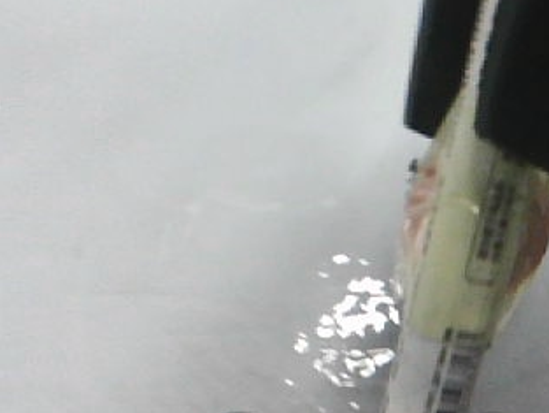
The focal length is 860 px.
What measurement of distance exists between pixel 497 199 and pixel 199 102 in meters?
0.140

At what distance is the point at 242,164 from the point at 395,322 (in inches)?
2.52

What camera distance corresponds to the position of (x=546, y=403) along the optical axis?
0.250m

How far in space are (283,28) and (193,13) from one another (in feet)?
0.100

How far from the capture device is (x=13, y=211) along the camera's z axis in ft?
0.727

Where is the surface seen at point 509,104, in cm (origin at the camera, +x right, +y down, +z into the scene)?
(3.5, -1.5, 12.8)

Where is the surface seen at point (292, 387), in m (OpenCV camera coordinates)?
(0.005, 0.047, 0.222)

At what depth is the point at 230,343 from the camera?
0.223 metres

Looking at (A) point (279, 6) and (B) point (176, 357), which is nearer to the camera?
(B) point (176, 357)

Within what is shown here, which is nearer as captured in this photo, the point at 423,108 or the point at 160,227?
the point at 423,108

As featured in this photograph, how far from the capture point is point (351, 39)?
0.986 ft

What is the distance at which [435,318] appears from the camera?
0.142m

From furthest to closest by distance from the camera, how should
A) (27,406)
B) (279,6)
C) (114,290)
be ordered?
(279,6)
(114,290)
(27,406)

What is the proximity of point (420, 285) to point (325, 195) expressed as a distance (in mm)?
119

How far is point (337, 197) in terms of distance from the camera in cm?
26.1

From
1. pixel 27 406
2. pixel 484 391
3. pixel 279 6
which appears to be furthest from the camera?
pixel 279 6

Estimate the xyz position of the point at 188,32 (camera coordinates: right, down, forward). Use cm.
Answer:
(-2.6, -5.4, 27.5)

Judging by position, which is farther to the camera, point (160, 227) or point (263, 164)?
point (263, 164)

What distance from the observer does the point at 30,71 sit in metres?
0.246

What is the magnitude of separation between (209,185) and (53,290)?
2.13 inches

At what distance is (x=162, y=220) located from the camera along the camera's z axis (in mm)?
235

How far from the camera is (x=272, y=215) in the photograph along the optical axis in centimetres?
24.9
